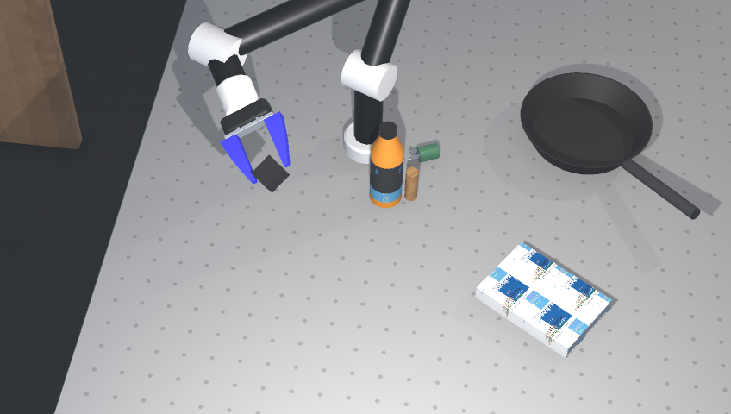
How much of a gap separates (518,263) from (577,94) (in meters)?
0.44

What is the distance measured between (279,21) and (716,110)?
870 mm

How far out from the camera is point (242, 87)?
1983mm

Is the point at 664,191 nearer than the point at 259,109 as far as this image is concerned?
No

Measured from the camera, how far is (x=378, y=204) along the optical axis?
218.1 centimetres

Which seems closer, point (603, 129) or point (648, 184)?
point (648, 184)

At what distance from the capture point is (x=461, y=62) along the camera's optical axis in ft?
7.95

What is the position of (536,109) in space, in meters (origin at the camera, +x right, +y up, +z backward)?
(0.319, 0.181, -2.325)

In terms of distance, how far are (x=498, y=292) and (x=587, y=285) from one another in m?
0.15

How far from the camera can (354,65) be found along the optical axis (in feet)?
6.92

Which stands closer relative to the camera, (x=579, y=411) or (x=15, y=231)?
(x=579, y=411)

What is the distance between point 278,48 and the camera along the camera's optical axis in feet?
8.00

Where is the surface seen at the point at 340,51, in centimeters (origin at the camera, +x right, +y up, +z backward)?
(-5.0, 30.4, -243.7)

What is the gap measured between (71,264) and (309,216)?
1.24 m

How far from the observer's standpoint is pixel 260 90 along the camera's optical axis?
2.37 m

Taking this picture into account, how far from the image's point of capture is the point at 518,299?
202.6 cm

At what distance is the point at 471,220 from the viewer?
7.115ft
